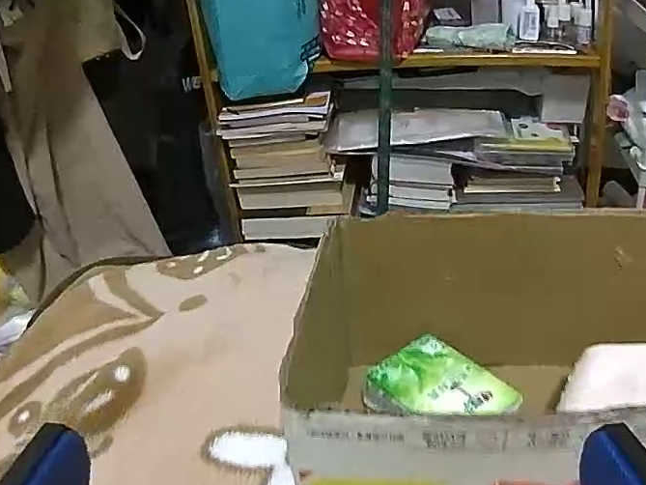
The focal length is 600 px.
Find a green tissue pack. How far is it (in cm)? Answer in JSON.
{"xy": [441, 387], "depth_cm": 30.9}
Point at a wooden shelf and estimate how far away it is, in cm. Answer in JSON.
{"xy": [513, 60], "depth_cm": 90.4}
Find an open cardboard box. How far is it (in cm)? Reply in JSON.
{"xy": [538, 450], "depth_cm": 20.4}
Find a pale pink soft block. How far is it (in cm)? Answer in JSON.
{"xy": [639, 378], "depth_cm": 26.9}
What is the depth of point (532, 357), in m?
0.36
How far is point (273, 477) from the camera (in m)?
0.31
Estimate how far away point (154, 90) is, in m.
1.07
